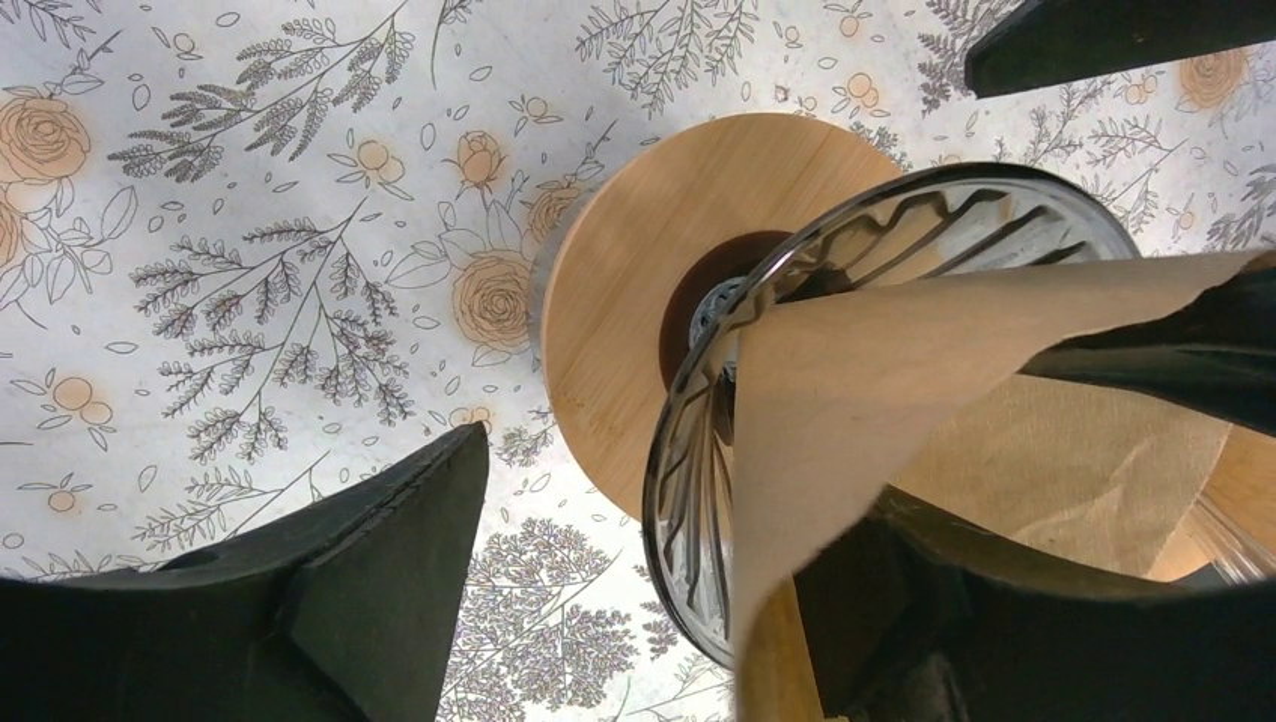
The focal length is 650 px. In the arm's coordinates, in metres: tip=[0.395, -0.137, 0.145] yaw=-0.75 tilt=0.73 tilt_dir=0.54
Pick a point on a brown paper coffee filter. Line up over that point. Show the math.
Brown paper coffee filter: pixel (874, 361)
Where the gripper would land: (631, 449)
Offset right in the picture ≈ 0.027 m
Offset up in the picture ≈ 0.028 m
Picture right, in the arm's axes = (cos(yaw), sin(yaw)) = (cos(-0.75), sin(-0.75)) = (0.732, -0.682)
Picture up, in the arm's axes = (-sin(yaw), cos(yaw)) = (0.682, 0.732)
Move = offset right × picture right + offset up × picture up = 0.027 × (0.732, -0.682) + 0.028 × (0.682, 0.732) = (0.039, 0.002) m
Goal = tip + move = (0.395, -0.137) + (0.039, 0.002) = (0.434, -0.135) m
Length of the move = √(0.039² + 0.002²) = 0.039 m
Lined up before the move (within 0.02 m)? 0.039 ≥ 0.02, so no
